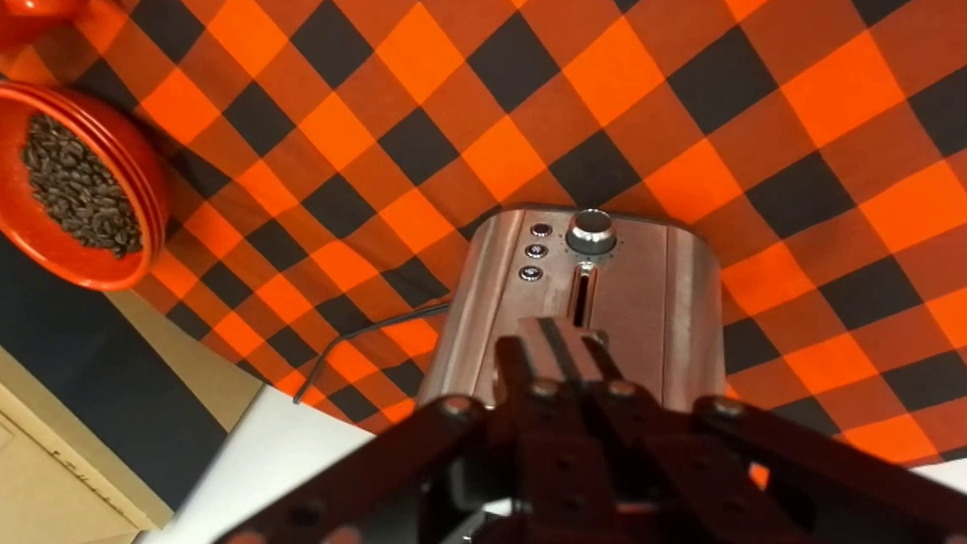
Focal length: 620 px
open gripper how much for the dial in mm? Reply in plain English.
=> In reality, the dial is 26 mm wide.
The red bowl located at (5,182) from the dial located at (591,230), distance in mm? Reply in plain English.
=> The segment joining the red bowl and the dial has a length of 448 mm.
